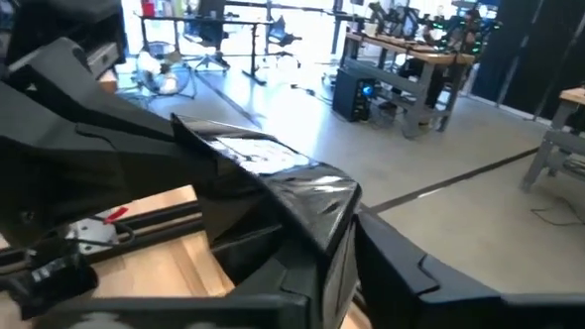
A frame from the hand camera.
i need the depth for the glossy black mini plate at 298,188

10.9 centimeters

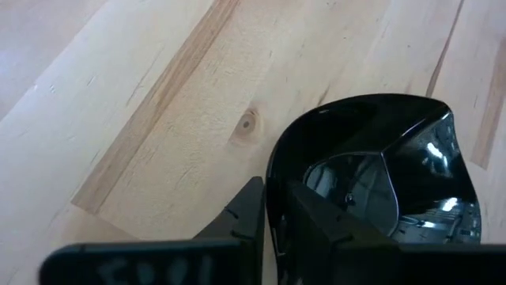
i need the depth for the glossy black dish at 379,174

11.1 centimeters

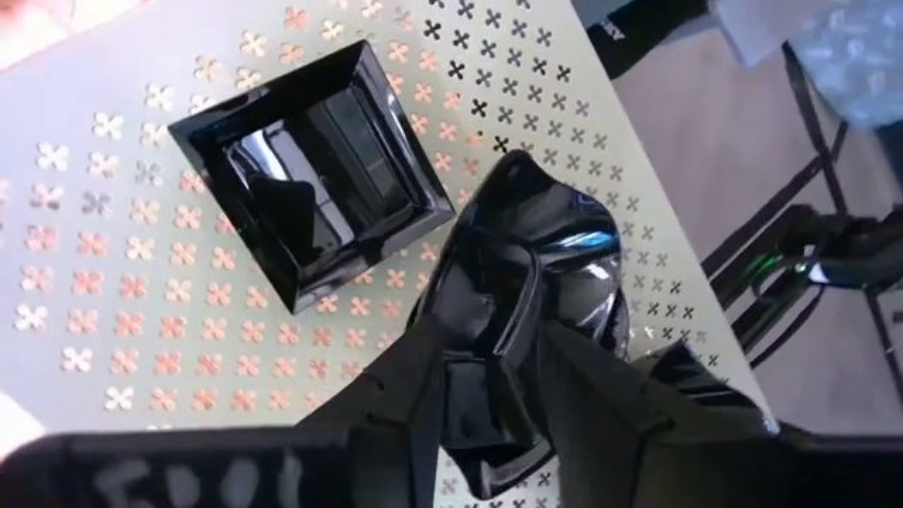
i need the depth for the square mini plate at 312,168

14.1 centimeters

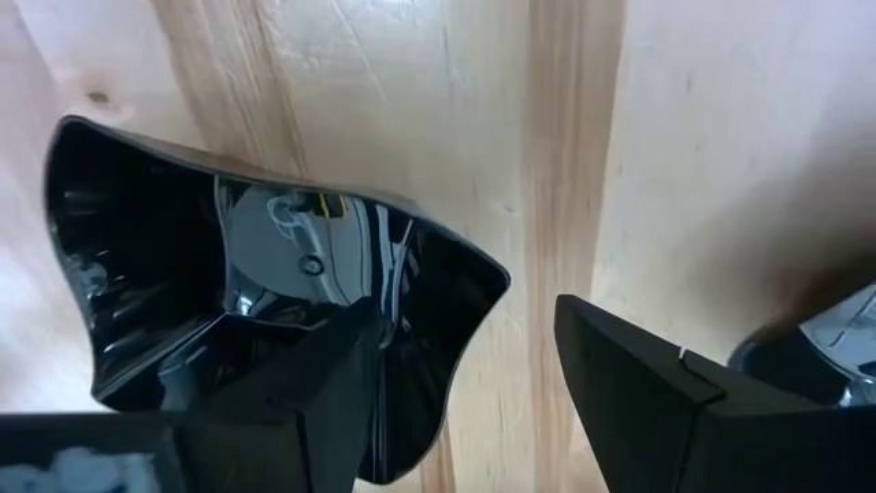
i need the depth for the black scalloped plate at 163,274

11.4 centimeters

